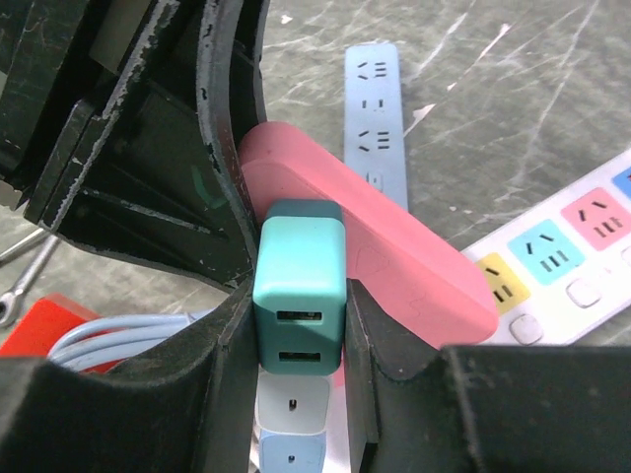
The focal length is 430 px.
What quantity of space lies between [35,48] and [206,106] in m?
0.042

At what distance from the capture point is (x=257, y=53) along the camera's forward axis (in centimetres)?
15.5

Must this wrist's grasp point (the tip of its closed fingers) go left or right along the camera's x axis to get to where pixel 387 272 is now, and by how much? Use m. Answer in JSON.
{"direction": "right", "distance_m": 0.032}

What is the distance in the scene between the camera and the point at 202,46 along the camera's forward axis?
0.098m

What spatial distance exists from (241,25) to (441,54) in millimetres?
282

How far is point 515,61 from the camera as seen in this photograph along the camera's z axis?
36.1cm

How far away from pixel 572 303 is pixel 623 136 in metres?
0.160

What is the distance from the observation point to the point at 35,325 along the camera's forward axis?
23.8 centimetres

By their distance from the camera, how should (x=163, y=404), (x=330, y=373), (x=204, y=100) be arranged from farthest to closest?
(x=330, y=373) > (x=204, y=100) > (x=163, y=404)

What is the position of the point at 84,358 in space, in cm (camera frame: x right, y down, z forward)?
(-11.8, 6.2, 22.0)

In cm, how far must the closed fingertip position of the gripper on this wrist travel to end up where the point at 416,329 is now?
6.3

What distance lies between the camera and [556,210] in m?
0.269

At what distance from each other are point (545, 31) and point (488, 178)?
0.538 feet

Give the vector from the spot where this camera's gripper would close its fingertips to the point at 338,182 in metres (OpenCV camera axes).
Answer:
(0.012, -0.038, 0.008)

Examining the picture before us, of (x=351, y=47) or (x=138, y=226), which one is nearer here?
(x=138, y=226)

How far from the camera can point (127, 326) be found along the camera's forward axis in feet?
0.780

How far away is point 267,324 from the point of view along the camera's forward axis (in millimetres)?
120

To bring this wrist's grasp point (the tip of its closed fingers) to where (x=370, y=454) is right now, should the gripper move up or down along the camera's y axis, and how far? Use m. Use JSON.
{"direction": "down", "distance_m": 0.018}

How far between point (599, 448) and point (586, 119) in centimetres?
37.0

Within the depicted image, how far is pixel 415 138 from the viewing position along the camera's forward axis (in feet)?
1.125

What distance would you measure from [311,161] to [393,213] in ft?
0.135

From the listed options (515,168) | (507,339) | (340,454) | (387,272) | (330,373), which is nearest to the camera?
(330,373)

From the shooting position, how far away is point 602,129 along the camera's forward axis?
12.70 inches

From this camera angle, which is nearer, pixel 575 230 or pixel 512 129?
pixel 575 230

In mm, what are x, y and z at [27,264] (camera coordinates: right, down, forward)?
(-234, 23, 348)

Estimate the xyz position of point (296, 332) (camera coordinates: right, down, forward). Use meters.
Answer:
(-0.005, 0.027, 0.121)

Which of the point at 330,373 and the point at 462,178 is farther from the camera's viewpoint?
the point at 462,178
